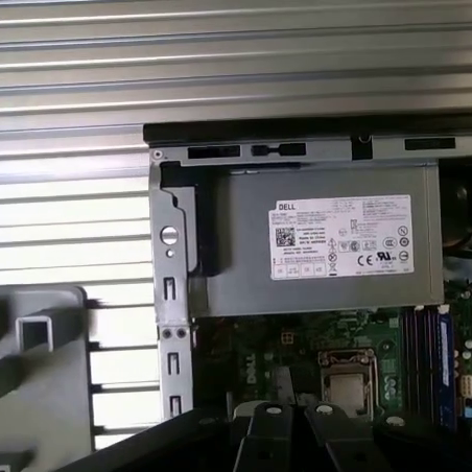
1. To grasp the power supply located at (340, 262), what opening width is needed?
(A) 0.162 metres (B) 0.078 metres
B
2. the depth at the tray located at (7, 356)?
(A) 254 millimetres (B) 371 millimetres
B
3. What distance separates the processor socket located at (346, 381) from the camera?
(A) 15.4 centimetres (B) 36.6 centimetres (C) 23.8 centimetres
B
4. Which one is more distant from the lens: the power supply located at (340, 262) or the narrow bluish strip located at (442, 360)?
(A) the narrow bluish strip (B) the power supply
A
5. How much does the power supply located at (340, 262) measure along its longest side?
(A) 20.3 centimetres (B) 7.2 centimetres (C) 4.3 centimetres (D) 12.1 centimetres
D
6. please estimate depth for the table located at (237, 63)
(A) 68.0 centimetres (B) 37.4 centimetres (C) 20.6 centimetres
B
